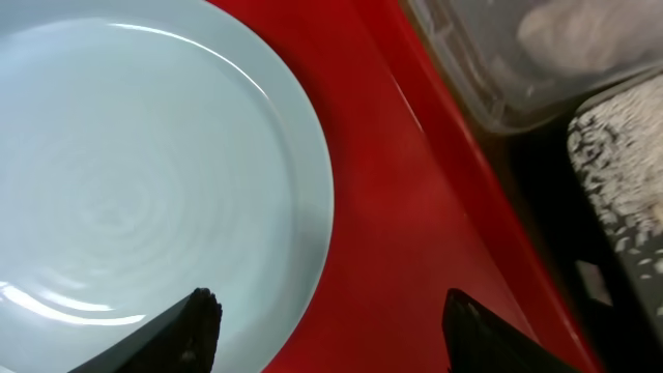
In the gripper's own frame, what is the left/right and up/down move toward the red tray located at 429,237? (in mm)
Right: 50 mm; down: 26 mm.

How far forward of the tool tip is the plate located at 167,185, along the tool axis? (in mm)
About 63 mm.

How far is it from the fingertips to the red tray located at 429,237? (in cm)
About 9.1 cm.

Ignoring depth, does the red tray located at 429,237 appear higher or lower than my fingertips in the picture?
Higher.

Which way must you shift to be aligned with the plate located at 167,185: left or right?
Left.

